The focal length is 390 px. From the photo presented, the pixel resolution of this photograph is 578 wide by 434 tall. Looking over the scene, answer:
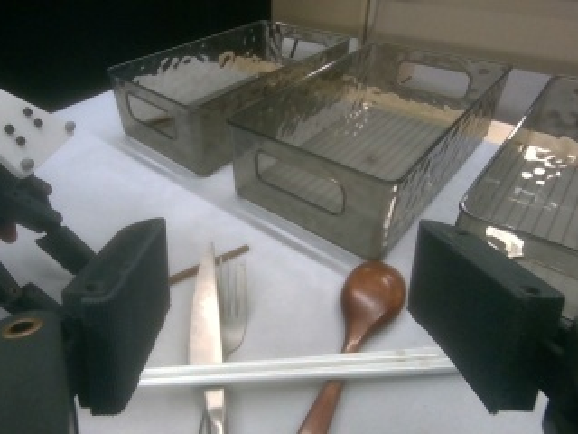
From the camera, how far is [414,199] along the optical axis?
308 millimetres

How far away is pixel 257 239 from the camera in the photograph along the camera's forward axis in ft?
1.068

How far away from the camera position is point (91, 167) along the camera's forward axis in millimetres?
407

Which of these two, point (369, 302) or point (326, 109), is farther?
point (326, 109)

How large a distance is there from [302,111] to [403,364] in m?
0.269

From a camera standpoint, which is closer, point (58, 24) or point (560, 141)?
point (560, 141)

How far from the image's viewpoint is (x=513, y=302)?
74mm

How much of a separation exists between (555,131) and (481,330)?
419 millimetres

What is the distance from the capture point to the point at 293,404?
224 mm

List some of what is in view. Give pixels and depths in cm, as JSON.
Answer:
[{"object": "wooden spoon", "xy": [371, 293], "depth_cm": 26.7}]

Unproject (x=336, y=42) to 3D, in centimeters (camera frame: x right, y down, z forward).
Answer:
(6.0, -22.1, 50.4)

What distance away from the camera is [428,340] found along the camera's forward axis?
10.14 inches

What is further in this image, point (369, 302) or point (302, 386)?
point (369, 302)

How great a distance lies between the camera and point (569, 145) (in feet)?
1.365

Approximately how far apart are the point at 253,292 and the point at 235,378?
7.7 centimetres

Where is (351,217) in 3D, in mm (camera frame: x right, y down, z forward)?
(44, 1, 291)

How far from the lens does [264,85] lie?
15.71 inches

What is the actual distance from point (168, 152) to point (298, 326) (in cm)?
24.4
